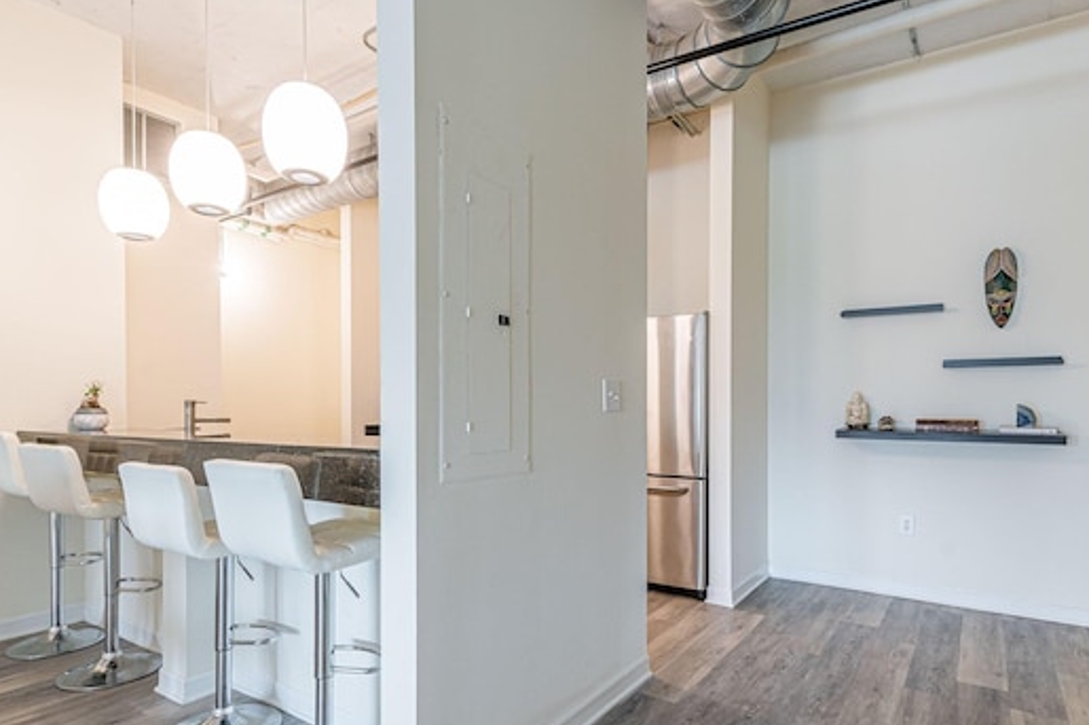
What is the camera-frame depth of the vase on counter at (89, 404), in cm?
329.1
